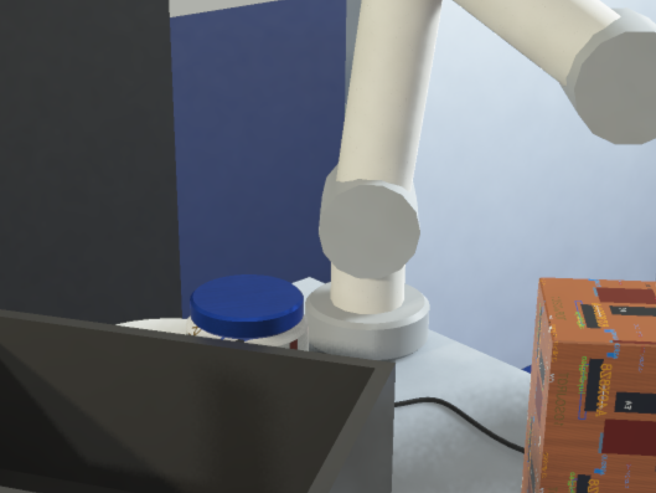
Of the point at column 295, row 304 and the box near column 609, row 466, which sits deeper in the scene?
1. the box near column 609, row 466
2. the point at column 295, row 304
2
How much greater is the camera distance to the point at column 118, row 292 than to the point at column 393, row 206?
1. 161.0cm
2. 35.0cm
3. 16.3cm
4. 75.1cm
2
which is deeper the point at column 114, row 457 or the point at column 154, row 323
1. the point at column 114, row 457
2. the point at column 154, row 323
2
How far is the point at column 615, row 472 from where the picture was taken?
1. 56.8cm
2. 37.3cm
1
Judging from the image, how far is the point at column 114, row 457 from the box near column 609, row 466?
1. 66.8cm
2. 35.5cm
2
